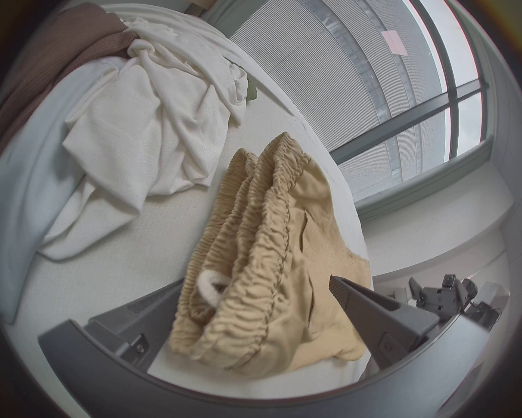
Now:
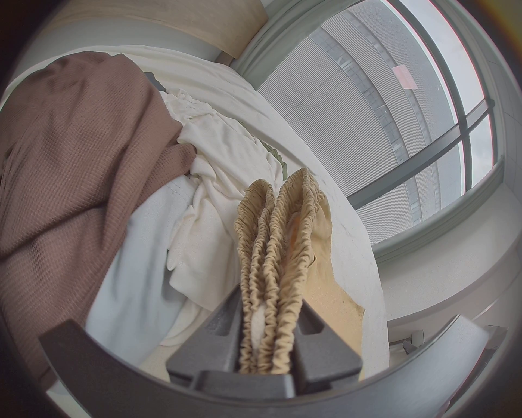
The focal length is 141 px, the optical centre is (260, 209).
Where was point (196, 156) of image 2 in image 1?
[137, 38]
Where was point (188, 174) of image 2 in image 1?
[124, 53]
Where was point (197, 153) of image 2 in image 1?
[139, 38]
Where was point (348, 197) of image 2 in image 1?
[330, 152]
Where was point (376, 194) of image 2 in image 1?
[357, 151]
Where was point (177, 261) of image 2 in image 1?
[79, 114]
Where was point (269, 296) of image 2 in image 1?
moved
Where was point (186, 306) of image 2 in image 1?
[80, 187]
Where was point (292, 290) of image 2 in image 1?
moved
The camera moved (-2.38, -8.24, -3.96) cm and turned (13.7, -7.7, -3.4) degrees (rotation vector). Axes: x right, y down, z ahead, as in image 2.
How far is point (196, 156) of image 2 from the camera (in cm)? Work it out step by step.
Same point in image 1: (137, 38)
Lens distortion: too large to triangulate
Estimated depth: about 12.6 cm
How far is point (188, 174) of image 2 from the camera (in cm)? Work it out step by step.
Same point in image 1: (124, 53)
Lens distortion: too large to triangulate
Estimated depth: about 12.3 cm
